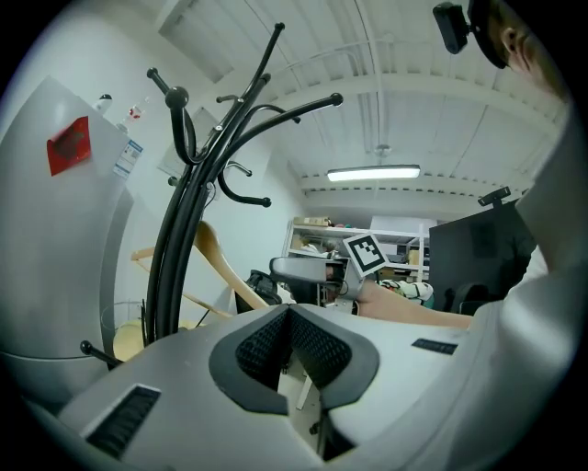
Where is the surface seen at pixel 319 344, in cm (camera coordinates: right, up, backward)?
(1.7, -6.8, -6.8)

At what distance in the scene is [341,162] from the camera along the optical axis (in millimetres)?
2091

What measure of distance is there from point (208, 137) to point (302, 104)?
98.1 centimetres

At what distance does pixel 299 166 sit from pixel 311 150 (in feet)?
1.53

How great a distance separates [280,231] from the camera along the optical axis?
2162mm

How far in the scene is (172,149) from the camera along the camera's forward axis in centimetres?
62.9

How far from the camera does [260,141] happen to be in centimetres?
132.7

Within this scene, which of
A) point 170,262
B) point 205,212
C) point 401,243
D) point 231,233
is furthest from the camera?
point 401,243

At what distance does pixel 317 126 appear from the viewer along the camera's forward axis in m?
1.54

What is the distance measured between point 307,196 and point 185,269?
313.3 centimetres

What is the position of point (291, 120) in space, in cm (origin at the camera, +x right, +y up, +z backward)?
(0.4, 141.2, -151.9)

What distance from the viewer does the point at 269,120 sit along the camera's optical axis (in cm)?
18.2

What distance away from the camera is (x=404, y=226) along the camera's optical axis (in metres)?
2.58

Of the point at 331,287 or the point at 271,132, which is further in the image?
the point at 271,132

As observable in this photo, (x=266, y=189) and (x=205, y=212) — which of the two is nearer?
(x=205, y=212)

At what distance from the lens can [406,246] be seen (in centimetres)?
195.4

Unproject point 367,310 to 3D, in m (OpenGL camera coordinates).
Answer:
(0.123, -0.131, -0.190)

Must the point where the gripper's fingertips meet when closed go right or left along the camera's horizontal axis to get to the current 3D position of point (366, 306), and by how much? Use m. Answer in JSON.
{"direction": "right", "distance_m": 0.114}

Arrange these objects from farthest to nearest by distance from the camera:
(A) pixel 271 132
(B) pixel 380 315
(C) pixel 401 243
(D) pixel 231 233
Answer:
(C) pixel 401 243, (A) pixel 271 132, (D) pixel 231 233, (B) pixel 380 315

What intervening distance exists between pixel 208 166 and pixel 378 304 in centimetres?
34.8

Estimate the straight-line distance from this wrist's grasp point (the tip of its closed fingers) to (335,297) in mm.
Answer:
115

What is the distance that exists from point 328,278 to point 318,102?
27.7cm

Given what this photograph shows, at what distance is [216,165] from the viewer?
187 mm

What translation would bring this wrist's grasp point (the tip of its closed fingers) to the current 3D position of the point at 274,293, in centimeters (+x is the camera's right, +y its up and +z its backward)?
(-13.5, -41.7, -85.4)

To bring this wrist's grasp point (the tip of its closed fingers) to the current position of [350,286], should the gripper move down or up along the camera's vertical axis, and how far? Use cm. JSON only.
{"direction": "down", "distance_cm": 2.8}

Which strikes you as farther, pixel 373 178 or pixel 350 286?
pixel 373 178

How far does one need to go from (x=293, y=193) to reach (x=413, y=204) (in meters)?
2.35
